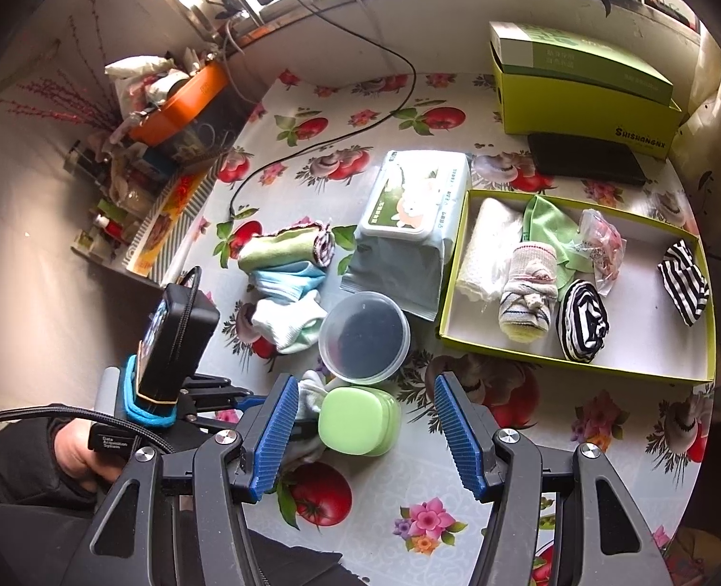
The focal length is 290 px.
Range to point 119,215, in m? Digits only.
0.625
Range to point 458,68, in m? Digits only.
0.395
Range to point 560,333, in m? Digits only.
0.192
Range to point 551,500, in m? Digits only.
0.155
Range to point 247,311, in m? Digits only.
0.353
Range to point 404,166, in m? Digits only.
0.266
